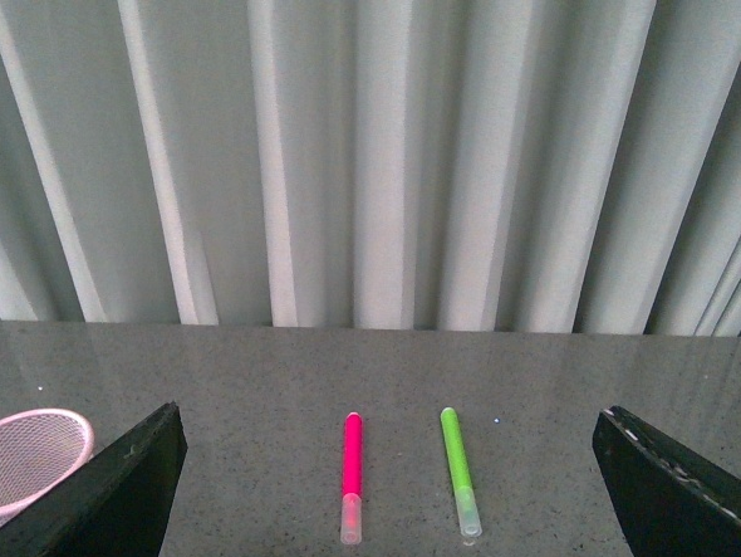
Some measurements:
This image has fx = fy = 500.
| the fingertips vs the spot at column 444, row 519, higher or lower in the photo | higher |
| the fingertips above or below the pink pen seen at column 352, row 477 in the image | above |
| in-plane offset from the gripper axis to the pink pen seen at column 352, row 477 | 0.1 in right; 10.3 in down |
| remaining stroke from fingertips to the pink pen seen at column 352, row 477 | 8.4 in |
